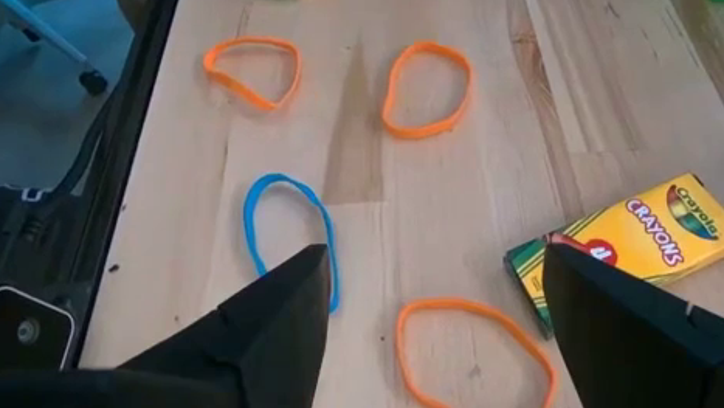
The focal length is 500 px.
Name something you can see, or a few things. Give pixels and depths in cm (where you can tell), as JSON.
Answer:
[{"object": "blue band", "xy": [289, 238]}, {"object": "crayon box", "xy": [628, 247], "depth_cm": 20.5}]

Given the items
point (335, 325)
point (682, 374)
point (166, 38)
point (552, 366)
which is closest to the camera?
point (682, 374)

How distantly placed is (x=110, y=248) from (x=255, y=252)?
73mm

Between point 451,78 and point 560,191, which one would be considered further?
point 451,78

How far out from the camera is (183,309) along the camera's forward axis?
9.12 inches

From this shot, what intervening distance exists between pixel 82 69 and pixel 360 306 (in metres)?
1.555

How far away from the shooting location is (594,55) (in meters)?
0.275

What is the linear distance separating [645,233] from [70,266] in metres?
0.260

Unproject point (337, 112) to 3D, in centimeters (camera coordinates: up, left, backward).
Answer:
(5.1, 1.3, -27.6)

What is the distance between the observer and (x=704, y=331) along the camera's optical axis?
64 millimetres

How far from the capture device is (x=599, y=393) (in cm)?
8.2

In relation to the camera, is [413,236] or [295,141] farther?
[295,141]

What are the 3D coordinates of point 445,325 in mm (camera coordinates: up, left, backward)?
(-51, -36, -213)

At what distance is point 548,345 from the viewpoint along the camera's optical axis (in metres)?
0.203

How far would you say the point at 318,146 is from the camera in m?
0.266

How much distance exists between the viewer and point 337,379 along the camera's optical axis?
208mm

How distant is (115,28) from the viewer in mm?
1601

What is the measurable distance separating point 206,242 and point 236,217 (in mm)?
18
